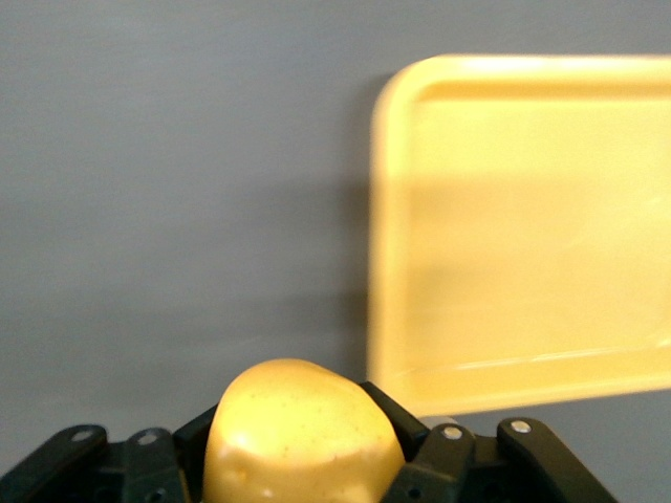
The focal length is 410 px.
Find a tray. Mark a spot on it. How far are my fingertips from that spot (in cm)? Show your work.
Where the fingertips would meet: pixel (313, 409), depth ≈ 16.4 cm
Tray: pixel (520, 206), depth ≈ 29.8 cm
Forward = object depth − fingertip depth = 29.8 − 16.4 = 13.4 cm
Right of the fingertips ≈ 14.4 cm
Down from the fingertips ≈ -9.8 cm
Total distance = √(forward² + right² + down²) = √(13.4² + 14.4² + (-9.8)²) = 22.0 cm
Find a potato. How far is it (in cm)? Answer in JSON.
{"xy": [299, 435], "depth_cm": 9.9}
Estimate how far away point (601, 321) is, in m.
0.343
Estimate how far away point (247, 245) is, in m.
0.287
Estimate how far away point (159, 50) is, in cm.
24.0
